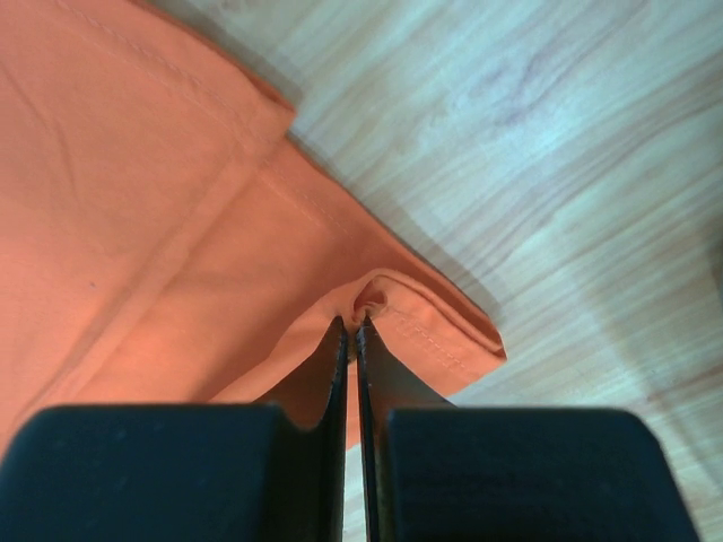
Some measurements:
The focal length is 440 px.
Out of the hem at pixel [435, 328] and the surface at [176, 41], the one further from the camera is the hem at pixel [435, 328].
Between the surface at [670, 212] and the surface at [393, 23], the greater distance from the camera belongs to the surface at [670, 212].
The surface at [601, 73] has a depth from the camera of 14 cm.
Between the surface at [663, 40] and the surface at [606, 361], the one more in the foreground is the surface at [663, 40].
